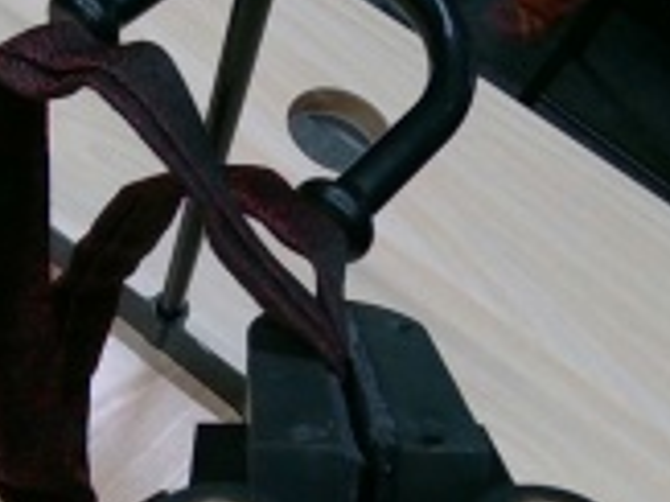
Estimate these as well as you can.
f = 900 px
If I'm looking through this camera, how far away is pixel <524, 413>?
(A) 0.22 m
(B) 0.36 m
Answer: B
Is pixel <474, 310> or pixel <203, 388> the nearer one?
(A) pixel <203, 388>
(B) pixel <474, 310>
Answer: A
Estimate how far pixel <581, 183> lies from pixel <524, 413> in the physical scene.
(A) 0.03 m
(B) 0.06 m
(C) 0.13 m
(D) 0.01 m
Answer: C
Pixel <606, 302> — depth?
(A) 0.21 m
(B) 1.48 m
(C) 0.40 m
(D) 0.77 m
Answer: C
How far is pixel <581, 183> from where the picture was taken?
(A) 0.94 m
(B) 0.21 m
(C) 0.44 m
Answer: C
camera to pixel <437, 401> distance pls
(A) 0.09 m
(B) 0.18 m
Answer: A
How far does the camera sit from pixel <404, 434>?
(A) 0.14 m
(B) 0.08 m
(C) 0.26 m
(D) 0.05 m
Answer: B
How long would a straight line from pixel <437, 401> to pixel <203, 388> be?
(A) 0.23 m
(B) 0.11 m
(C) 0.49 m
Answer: A
